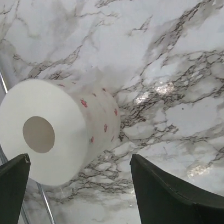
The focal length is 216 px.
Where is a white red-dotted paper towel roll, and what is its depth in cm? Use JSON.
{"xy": [56, 129], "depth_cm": 19.9}
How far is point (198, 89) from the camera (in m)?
0.251
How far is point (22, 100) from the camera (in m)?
0.208
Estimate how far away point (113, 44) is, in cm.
27.9
